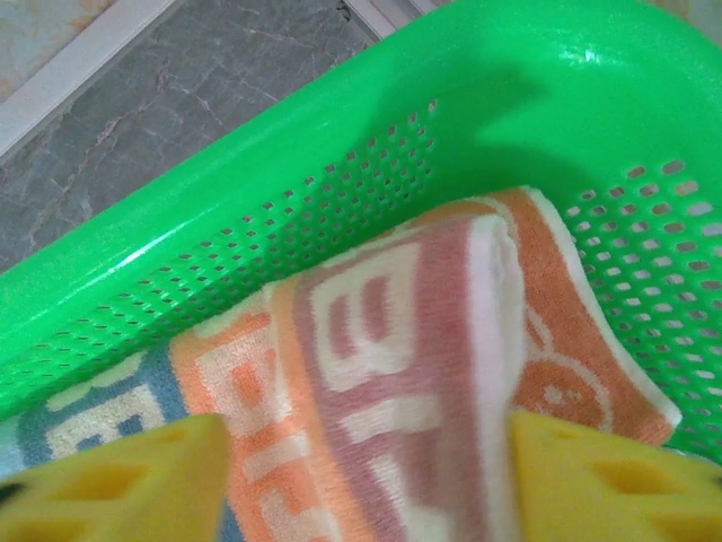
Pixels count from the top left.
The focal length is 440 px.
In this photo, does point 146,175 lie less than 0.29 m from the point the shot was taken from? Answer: Yes
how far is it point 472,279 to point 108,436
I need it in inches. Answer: 5.5 in
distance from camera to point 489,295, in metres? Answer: Looks like 0.149 m.
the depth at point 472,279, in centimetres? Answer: About 15.0 cm.
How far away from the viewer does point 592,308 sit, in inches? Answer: Somewhere near 6.8 in.
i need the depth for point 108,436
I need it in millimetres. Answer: About 157 mm.
